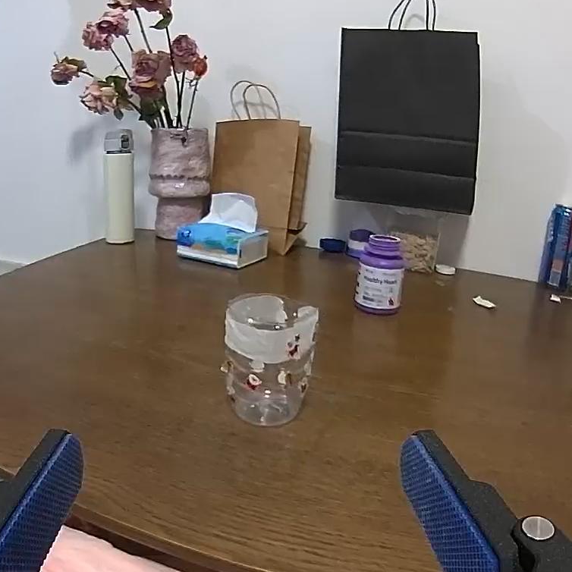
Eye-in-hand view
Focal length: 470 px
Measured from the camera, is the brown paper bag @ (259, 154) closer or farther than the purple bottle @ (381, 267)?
farther
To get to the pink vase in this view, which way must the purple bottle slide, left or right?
left
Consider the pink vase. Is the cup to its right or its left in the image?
right
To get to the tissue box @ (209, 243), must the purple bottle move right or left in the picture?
left
